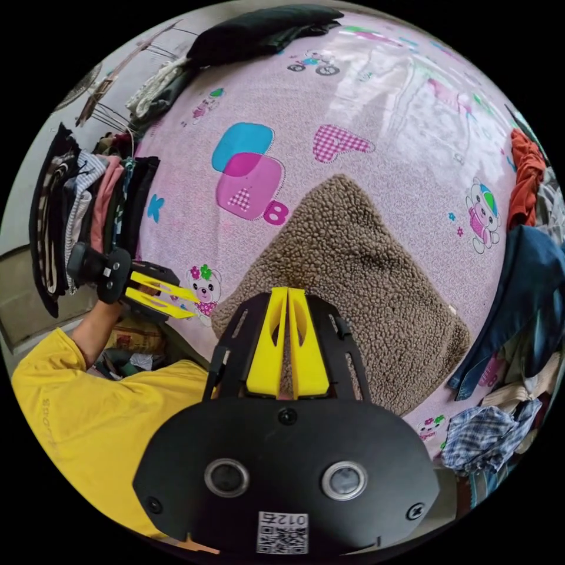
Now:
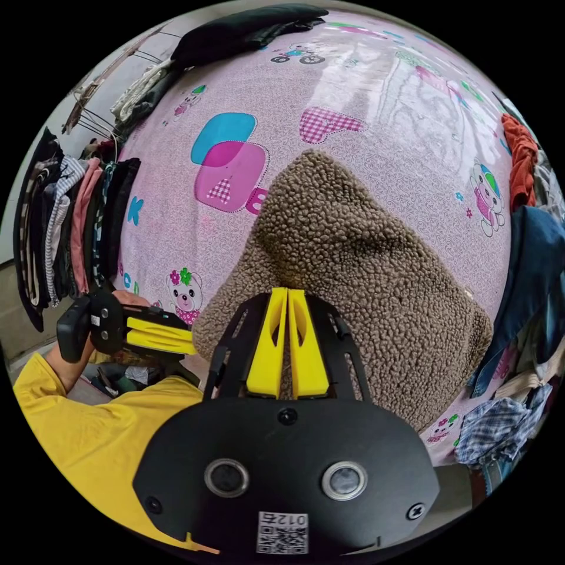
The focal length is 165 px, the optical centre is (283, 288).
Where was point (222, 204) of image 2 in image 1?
[242, 212]
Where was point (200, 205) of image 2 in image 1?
[221, 210]
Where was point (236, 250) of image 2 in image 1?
[253, 253]
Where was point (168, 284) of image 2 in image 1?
[188, 278]
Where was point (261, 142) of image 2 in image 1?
[278, 156]
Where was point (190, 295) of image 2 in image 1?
[210, 289]
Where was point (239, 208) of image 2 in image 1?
[257, 216]
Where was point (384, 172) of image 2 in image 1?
[385, 192]
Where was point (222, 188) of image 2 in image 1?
[242, 197]
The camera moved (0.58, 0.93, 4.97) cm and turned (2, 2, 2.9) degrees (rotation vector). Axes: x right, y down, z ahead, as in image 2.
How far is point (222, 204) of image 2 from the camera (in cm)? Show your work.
In image 1: (242, 212)
Lens distortion: too large to triangulate
Depth ≈ 25.3 cm
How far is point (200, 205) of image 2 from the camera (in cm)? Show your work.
In image 1: (221, 210)
Lens distortion: too large to triangulate
Depth ≈ 26.4 cm
